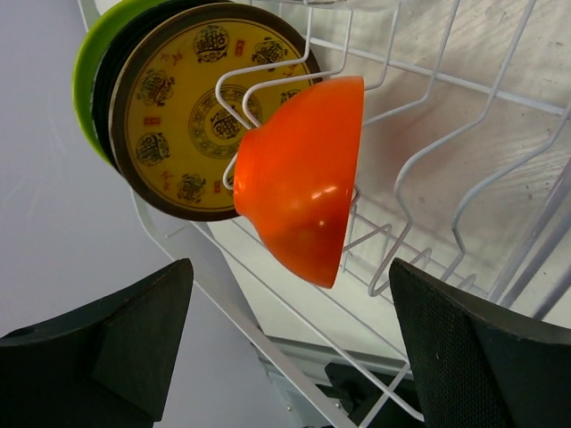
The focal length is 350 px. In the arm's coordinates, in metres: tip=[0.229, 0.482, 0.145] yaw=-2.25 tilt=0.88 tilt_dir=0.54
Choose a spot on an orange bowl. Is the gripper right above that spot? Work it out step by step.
Orange bowl: pixel (296, 162)
Spot straight below the gripper: (303, 253)
Error right in the image ≈ -0.011 m
Error up in the image ≈ 0.037 m
Image right, in the arm's axes = (cos(yaw), sin(yaw)) = (cos(-2.25), sin(-2.25)) = (-0.628, -0.778)
Image up, in the arm's axes = (-sin(yaw), cos(yaw)) = (0.778, -0.628)
Move = error right × image right + error up × image up = -0.011 × (-0.628, -0.778) + 0.037 × (0.778, -0.628) = (0.036, -0.015) m
Target = tip + move = (0.229, 0.482) + (0.036, -0.015) = (0.265, 0.467) m
Distance to move = √(0.036² + (-0.015)²) = 0.039 m
Lined up (within 0.02 m)? 0.039 ≥ 0.02, so no
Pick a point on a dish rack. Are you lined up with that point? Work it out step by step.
Dish rack: pixel (524, 171)
Spot straight below the gripper: (303, 253)
Error right in the image ≈ 0.041 m
Error up in the image ≈ 0.013 m
Image right, in the arm's axes = (cos(yaw), sin(yaw)) = (cos(-2.25), sin(-2.25)) = (-0.628, -0.778)
Image up, in the arm's axes = (-sin(yaw), cos(yaw)) = (0.778, -0.628)
Move = error right × image right + error up × image up = 0.041 × (-0.628, -0.778) + 0.013 × (0.778, -0.628) = (-0.016, -0.040) m
Target = tip + move = (0.229, 0.482) + (-0.016, -0.040) = (0.213, 0.442) m
Distance to move = √((-0.016)² + (-0.040)²) = 0.043 m
Lined up (within 0.02 m)? 0.043 ≥ 0.02, so no
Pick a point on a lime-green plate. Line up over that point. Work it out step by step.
Lime-green plate: pixel (108, 26)
Spot straight below the gripper: (303, 253)
Error right in the image ≈ -0.177 m
Error up in the image ≈ 0.076 m
Image right, in the arm's axes = (cos(yaw), sin(yaw)) = (cos(-2.25), sin(-2.25)) = (-0.628, -0.778)
Image up, in the arm's axes = (-sin(yaw), cos(yaw)) = (0.778, -0.628)
Move = error right × image right + error up × image up = -0.177 × (-0.628, -0.778) + 0.076 × (0.778, -0.628) = (0.170, 0.090) m
Target = tip + move = (0.229, 0.482) + (0.170, 0.090) = (0.399, 0.572) m
Distance to move = √(0.170² + 0.090²) = 0.192 m
Already lined up (within 0.02 m)? 0.192 ≥ 0.02, so no
